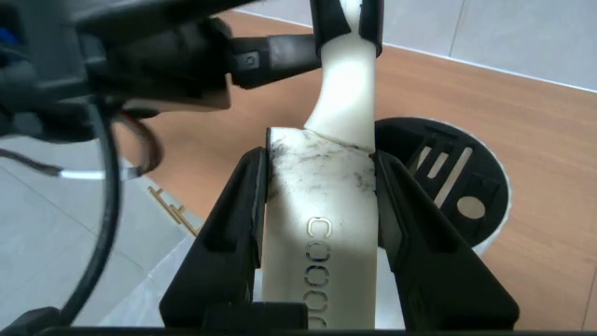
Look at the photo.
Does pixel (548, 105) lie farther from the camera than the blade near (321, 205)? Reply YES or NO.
YES
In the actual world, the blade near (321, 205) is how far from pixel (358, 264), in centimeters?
Looks like 2.6 cm.
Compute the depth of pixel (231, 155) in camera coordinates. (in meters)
Around 0.598 m.
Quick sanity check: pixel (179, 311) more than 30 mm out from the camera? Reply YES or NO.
YES
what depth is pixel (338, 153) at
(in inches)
4.9 in from the camera.
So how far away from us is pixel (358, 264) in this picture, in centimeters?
It's roughly 11.6 cm from the lens.
